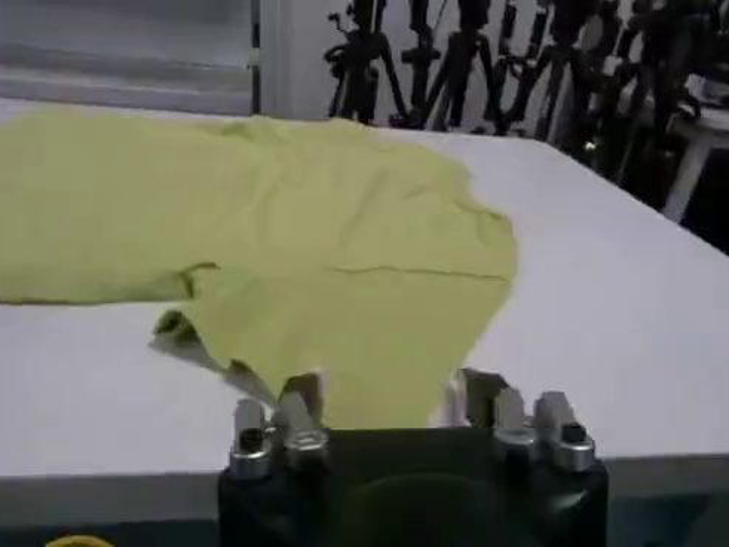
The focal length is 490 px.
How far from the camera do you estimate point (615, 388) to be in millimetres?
266

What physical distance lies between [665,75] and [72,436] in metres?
1.520

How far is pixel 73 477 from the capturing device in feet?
0.645

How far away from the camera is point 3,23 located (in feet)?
4.206

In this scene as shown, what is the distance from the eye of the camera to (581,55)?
128.0 cm

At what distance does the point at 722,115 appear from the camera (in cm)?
132.3

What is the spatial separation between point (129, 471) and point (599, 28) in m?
1.471

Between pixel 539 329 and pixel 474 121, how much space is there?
121.6cm

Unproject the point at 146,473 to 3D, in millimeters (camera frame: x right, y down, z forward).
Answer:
(-90, 82, 200)

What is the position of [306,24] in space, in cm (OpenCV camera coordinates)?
(-18.0, -77.6, 152.4)

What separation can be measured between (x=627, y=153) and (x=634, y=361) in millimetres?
1287

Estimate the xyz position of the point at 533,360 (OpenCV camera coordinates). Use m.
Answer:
(0.100, 0.051, 0.281)

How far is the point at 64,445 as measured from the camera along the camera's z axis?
20.7 cm

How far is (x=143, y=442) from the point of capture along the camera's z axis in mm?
211

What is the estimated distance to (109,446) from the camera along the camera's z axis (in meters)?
0.208

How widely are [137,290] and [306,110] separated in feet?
4.743

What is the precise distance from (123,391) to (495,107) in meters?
1.394

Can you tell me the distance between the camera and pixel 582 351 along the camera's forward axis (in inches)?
11.44
